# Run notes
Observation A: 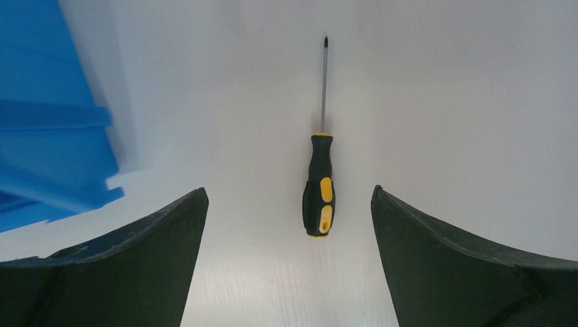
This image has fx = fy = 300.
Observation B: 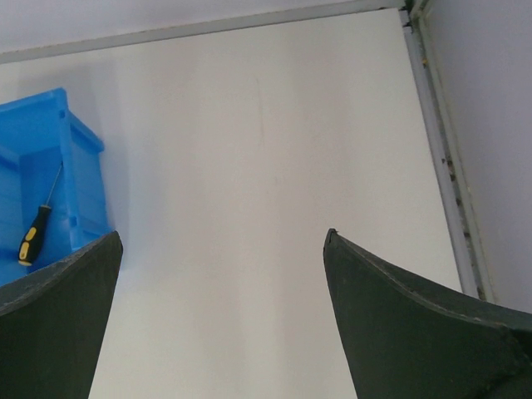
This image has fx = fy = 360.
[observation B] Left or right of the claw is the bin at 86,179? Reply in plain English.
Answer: To grasp the bin at 86,179, the jaws have to slide left.
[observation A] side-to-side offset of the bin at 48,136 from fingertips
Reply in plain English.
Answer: The side offset from the fingertips to the bin at 48,136 works out to 0.151 m left.
